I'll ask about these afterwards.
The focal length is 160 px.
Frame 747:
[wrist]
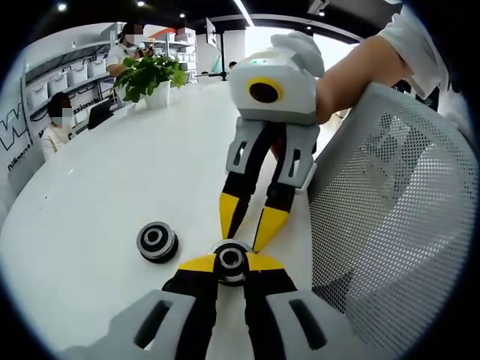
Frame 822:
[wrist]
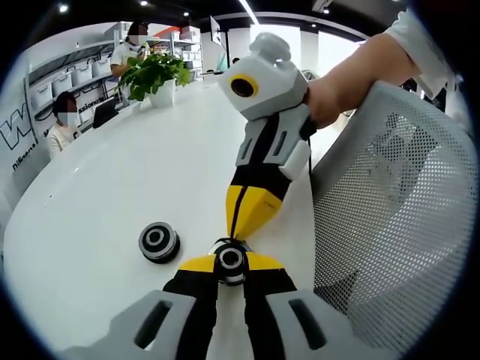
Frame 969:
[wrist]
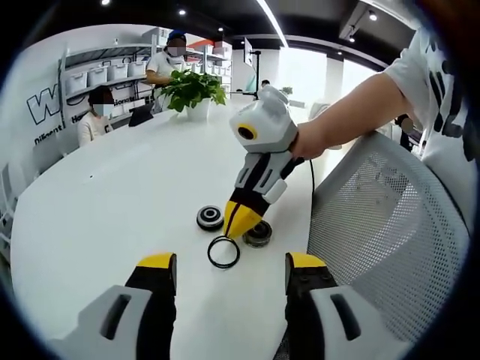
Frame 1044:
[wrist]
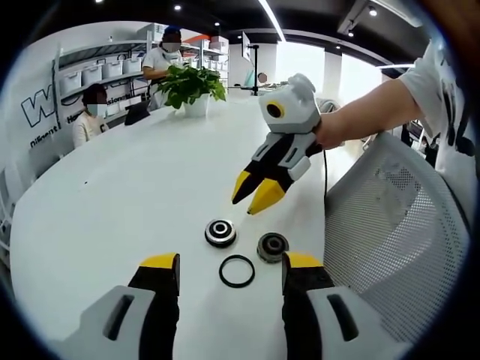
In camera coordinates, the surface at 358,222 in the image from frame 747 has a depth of 13cm.
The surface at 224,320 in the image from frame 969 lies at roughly 13cm from the camera.
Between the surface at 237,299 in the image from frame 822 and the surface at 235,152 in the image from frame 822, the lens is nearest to the surface at 237,299 in the image from frame 822.
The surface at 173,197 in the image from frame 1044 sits 29cm from the camera.
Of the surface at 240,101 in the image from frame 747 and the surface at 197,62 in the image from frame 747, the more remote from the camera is the surface at 197,62 in the image from frame 747.
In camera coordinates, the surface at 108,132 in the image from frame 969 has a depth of 79cm.
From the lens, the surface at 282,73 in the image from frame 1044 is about 390cm away.
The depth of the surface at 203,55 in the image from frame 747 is 338cm.
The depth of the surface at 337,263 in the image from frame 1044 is 18cm.
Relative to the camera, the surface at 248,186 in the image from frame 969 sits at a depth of 22cm.
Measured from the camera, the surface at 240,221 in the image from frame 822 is 12cm away.
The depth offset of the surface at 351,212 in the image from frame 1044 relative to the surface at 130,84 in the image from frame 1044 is -164cm.
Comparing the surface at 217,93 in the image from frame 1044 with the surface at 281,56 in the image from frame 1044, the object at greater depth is the surface at 281,56 in the image from frame 1044.
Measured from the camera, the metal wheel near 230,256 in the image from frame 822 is 13cm away.
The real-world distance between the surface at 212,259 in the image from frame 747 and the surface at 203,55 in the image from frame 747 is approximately 506cm.
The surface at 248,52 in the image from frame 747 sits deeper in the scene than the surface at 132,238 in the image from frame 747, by 340cm.
